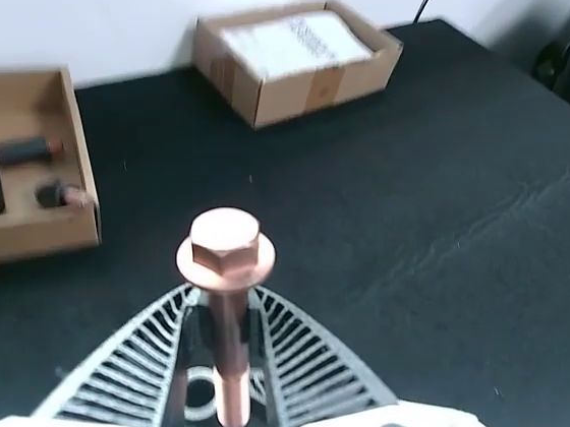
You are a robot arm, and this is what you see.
**Question:** Which is nearer to us in this shot, the bolt at (226, 315) or the point at (564, 161)?
**Answer:** The bolt at (226, 315)

**Question:** Pick the farther one: the point at (407, 147) or the point at (50, 359).
**Answer:** The point at (407, 147)

**Question:** What's the spatial distance between the bolt at (226, 315) and the point at (338, 150)? A rough figure will do.
**Answer:** 475 millimeters

**Question:** Any idea how far the point at (50, 359) is from the point at (564, 161)? A rough figure will do.
**Answer:** 638 millimeters

**Question:** What's the distance between the point at (55, 110) and the point at (407, 147)? A rough figure will do.
**Answer:** 423 millimeters

**Question:** how far apart the point at (346, 401) and the point at (84, 400)
A rough figure will do.
**Answer:** 50 millimeters

